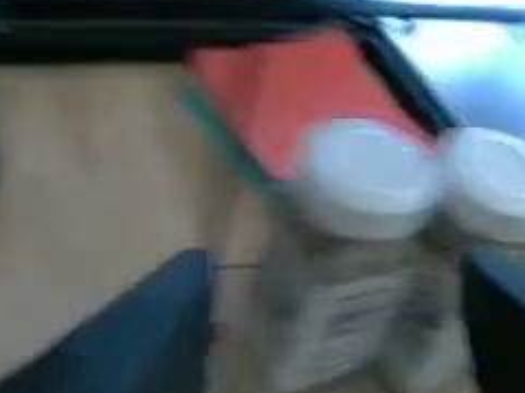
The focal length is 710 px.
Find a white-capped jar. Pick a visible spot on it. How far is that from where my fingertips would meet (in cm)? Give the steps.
Where the fingertips would meet: pixel (343, 277), depth ≈ 10.9 cm
White-capped jar: pixel (356, 200), depth ≈ 21.6 cm
Forward = object depth − fingertip depth = 21.6 − 10.9 = 10.7 cm
Right of the fingertips ≈ 1.5 cm
Down from the fingertips ≈ -0.5 cm
Distance = √(forward² + right² + down²) = √(10.7² + 1.5² + (-0.5)²) = 10.8 cm
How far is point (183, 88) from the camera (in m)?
0.494
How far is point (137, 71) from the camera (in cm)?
49.8
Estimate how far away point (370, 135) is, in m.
0.237
